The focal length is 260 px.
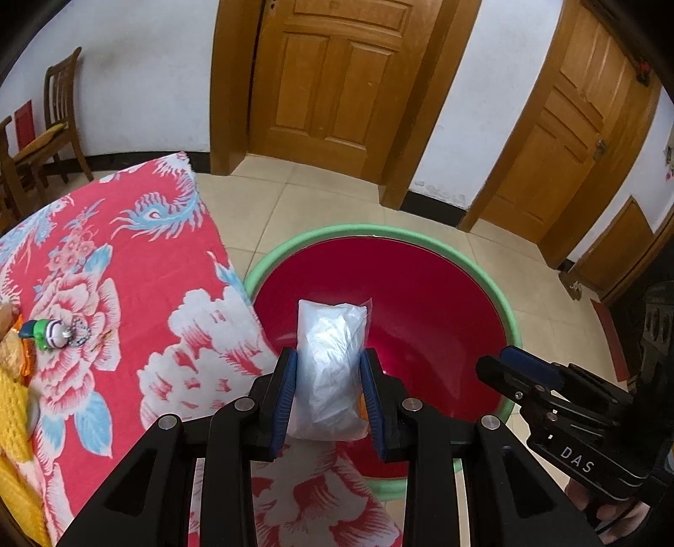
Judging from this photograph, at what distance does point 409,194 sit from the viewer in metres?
1.174

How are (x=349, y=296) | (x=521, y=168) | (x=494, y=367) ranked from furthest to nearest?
(x=521, y=168) → (x=349, y=296) → (x=494, y=367)

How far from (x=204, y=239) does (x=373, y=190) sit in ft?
4.212

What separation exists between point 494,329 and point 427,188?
1.113 meters

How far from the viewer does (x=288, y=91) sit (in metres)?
1.024

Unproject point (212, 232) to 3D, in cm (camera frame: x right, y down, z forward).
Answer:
(-9.2, -4.4, 18.4)

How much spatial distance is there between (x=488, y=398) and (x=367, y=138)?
4.353ft

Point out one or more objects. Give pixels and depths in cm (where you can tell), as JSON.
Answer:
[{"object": "red floral cloth", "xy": [126, 269], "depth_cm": 15.0}, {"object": "clear plastic bag", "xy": [329, 370]}, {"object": "small green-capped trinket", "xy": [50, 332]}]

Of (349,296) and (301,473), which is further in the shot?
(349,296)

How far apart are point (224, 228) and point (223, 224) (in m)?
0.026

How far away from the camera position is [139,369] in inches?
4.49

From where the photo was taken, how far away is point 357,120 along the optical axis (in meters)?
1.111

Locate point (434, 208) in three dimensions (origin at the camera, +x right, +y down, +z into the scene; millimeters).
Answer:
(527, -412, 1216)

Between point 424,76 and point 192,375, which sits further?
point 424,76

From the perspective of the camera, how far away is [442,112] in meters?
0.825

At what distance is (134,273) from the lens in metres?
0.149

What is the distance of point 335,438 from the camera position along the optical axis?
0.112 meters

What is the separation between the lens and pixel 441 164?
1.030 m
